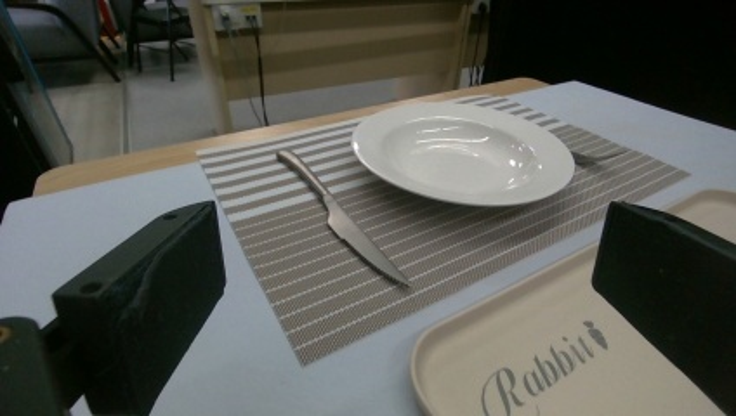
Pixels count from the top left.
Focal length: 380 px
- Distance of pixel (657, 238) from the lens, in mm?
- 79 mm
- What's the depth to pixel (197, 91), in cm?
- 264.2 cm
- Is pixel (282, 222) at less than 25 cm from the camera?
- no
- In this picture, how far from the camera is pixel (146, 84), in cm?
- 273.4 cm
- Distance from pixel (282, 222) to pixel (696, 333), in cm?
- 28.3 cm
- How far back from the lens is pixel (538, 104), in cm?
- 56.9 cm
